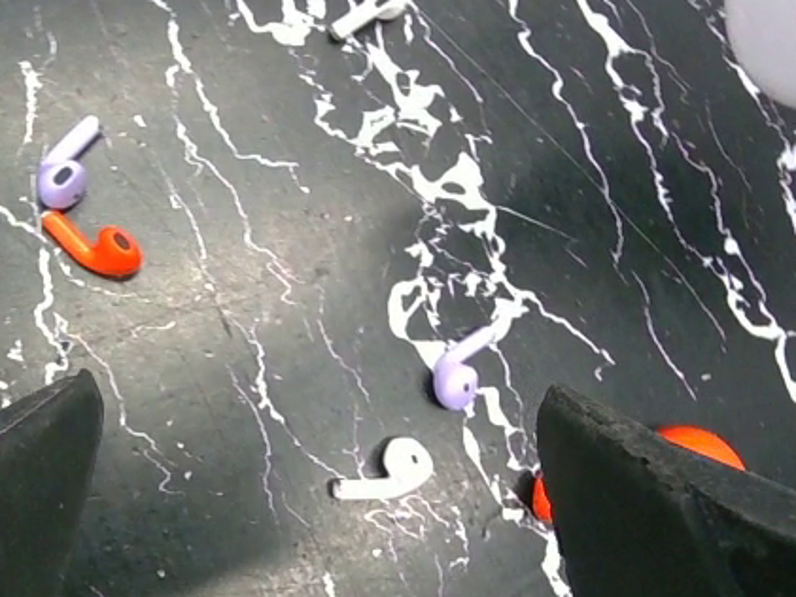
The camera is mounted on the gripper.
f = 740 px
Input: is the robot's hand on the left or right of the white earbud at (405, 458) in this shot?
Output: left
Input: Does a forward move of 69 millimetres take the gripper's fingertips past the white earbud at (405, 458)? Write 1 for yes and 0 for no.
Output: 1
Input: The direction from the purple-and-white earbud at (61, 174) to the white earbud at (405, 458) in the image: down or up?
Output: down
